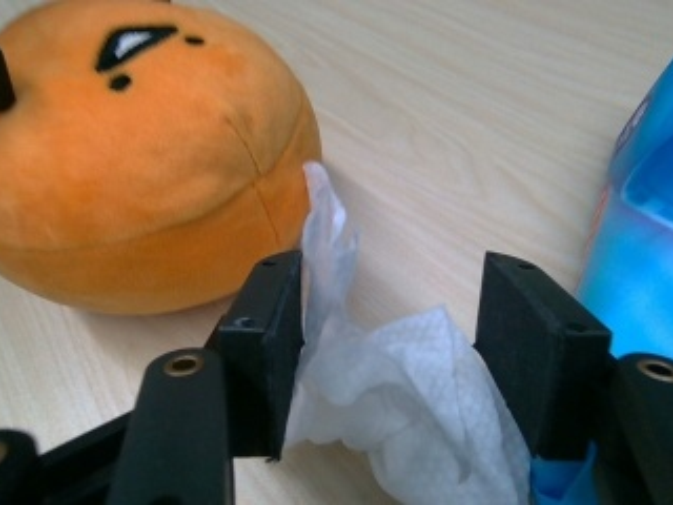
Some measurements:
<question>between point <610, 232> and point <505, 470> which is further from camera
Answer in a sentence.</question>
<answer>My answer is point <610, 232>.</answer>
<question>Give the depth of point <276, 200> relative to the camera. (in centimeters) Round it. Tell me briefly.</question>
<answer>Estimated at 14 centimetres.</answer>
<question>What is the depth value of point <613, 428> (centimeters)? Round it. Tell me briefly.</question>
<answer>7 centimetres or so.</answer>
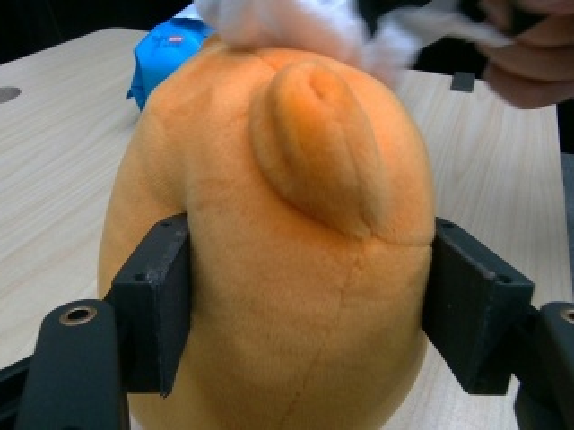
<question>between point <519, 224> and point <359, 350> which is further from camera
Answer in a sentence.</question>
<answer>My answer is point <519, 224>.</answer>
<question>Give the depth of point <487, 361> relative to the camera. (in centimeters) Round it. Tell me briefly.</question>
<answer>Estimated at 7 centimetres.</answer>
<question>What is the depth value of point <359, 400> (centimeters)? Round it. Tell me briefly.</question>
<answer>8 centimetres or so.</answer>
